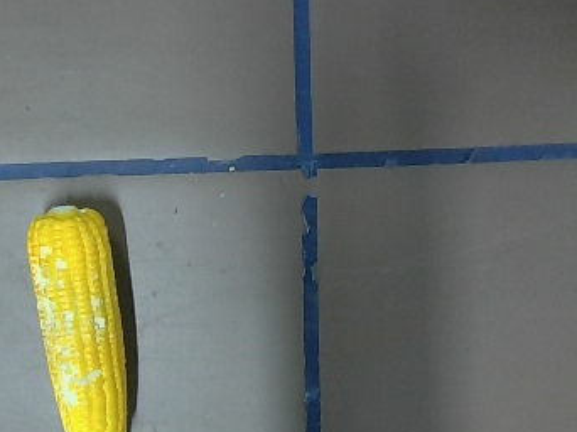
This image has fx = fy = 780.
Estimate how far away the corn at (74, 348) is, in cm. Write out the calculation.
Actual size ~ 4.7 cm
Opposite edges: (46, 353), (122, 341)
Size in the image = sqrt((122 - 46)**2 + (353 - 341)**2) = 77 px
Depth = focal length * actual size / size in the image = 780 * 4.7 / 77 = 47.6 cm
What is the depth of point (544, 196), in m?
0.499
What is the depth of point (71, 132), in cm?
49.3
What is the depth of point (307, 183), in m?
0.498
